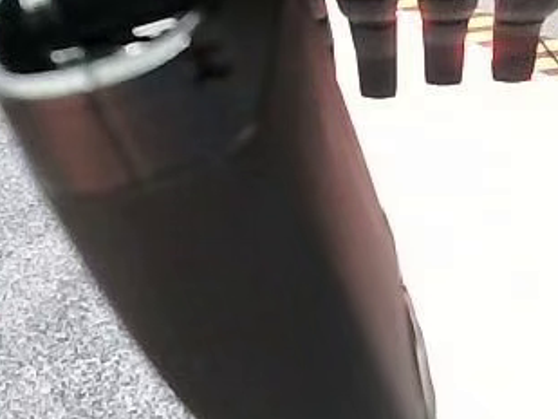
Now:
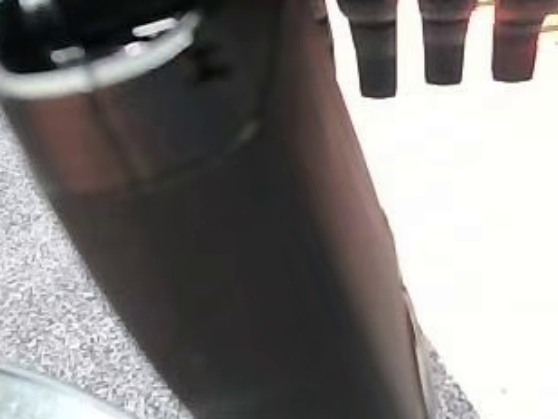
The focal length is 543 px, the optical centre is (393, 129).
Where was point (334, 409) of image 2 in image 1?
on the gripper
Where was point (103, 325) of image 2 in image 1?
[76, 368]
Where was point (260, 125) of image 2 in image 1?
on the gripper
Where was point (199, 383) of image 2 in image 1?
on the gripper
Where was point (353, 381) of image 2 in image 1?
on the gripper
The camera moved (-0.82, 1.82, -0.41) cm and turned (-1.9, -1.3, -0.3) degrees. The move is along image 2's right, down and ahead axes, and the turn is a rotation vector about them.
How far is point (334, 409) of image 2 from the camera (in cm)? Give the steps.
Match in image 1: it moves with the camera, so can't triangulate
Depth by eye ≈ 7.3 cm
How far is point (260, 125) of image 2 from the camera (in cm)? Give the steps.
Match in image 1: it moves with the camera, so can't triangulate
Depth by eye ≈ 5.6 cm
